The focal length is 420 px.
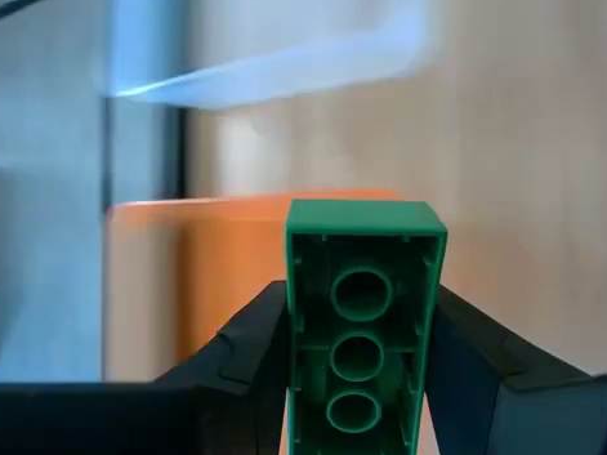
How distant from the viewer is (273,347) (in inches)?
2.92

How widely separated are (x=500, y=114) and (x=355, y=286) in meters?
0.152

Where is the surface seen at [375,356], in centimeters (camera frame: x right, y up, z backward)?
(1.6, -2.9, -9.2)

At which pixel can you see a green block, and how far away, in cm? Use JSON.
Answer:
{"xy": [364, 333], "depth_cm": 8.7}

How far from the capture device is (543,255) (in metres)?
0.188

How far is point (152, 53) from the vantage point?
11.28 inches

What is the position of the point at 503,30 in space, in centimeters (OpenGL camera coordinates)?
(9.7, 9.6, -19.9)

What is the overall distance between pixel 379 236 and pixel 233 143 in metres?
0.213

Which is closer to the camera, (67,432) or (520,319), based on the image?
(67,432)

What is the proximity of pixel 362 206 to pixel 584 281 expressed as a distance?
0.476 ft

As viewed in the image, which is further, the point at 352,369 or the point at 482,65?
the point at 482,65

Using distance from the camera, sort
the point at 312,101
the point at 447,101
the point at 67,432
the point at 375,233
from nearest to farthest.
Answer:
the point at 67,432 → the point at 375,233 → the point at 447,101 → the point at 312,101

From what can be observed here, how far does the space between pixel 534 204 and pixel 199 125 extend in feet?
0.721

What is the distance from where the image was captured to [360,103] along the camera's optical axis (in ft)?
0.774

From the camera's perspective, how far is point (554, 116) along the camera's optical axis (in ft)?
0.613

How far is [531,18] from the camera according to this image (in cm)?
19.2

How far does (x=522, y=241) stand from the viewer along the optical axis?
193 millimetres

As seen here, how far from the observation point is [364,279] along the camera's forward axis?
0.309ft
